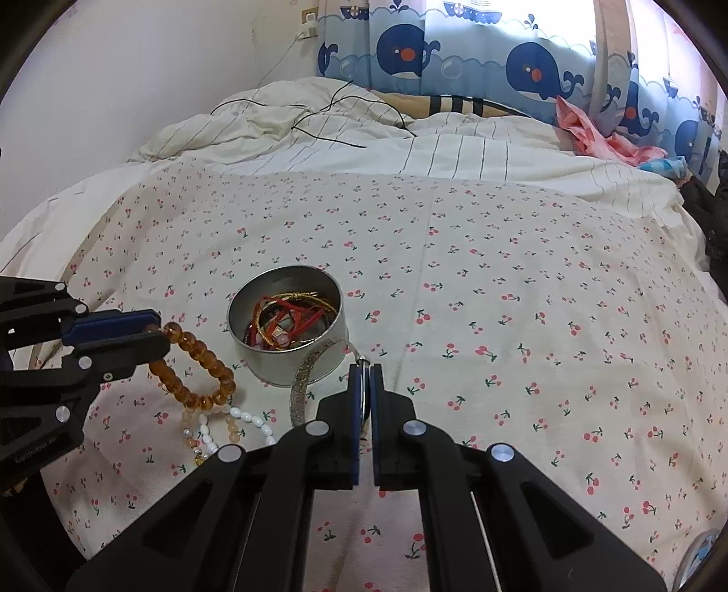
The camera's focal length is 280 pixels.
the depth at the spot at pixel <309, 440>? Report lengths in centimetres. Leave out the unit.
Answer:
7.2
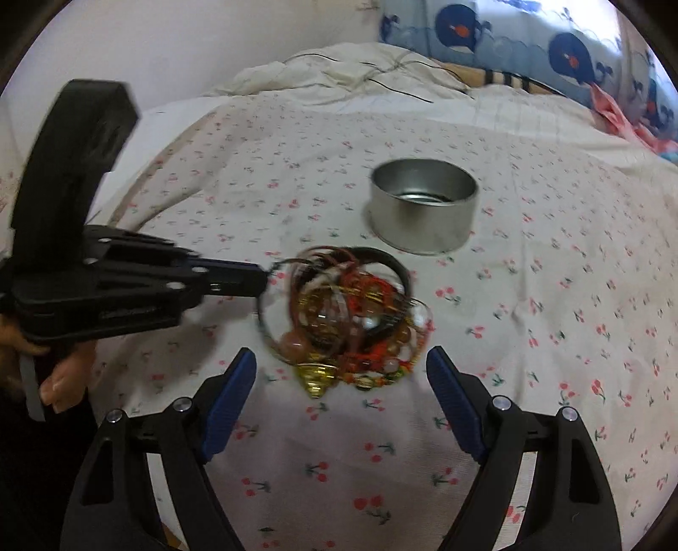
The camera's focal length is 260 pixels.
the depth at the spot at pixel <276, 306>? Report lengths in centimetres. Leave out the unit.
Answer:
18.3
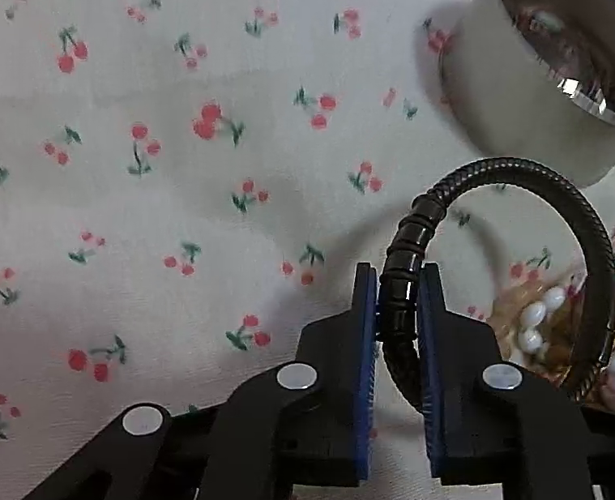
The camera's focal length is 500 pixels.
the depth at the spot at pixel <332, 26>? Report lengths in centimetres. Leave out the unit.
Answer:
18.2
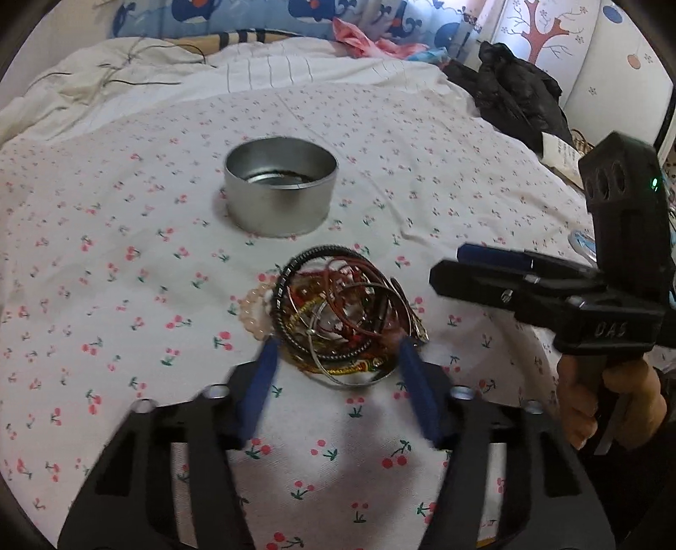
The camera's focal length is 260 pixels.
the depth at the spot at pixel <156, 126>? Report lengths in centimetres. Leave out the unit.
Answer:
29.0
